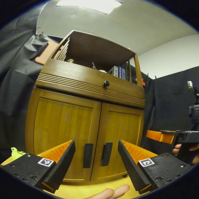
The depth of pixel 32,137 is 20.3 centimetres.
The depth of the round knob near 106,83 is 35.0 centimetres.
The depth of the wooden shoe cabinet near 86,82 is 33.3 centimetres.
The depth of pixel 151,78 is 125.7 centimetres.
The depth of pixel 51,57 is 32.3 centimetres.
